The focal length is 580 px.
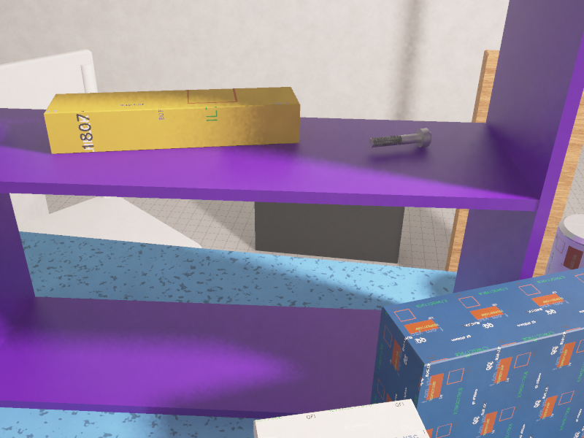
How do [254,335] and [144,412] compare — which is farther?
[254,335]

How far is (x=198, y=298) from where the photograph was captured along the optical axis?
0.677 meters

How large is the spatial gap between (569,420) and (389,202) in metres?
0.216

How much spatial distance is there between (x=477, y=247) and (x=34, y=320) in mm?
463

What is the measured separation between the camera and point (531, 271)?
437 millimetres

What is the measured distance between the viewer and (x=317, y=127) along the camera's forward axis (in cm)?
52.0

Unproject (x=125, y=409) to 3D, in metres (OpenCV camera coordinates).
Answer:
(-0.150, 0.173, 0.528)

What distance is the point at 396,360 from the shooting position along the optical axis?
1.289 feet

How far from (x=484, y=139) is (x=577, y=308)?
16.5 centimetres

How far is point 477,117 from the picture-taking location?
1634 millimetres

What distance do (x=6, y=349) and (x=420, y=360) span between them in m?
0.432

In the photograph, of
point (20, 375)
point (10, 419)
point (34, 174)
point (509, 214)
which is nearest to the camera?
point (34, 174)

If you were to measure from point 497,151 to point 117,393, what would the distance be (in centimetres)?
39.8

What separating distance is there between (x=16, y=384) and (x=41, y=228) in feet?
3.186

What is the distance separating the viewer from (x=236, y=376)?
1.835 ft

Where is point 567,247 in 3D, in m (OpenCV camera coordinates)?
(0.276, 0.028, 0.586)

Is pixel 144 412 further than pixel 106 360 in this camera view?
No

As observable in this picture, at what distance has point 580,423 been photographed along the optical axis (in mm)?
446

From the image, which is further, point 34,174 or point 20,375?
point 20,375

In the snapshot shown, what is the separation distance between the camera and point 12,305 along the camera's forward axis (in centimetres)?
60.9

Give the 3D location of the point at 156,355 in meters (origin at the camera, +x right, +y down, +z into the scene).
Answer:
(-0.135, 0.136, 0.581)

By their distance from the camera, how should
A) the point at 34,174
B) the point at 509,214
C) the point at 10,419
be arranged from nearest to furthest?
the point at 34,174
the point at 509,214
the point at 10,419

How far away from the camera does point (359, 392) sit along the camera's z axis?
0.544 meters
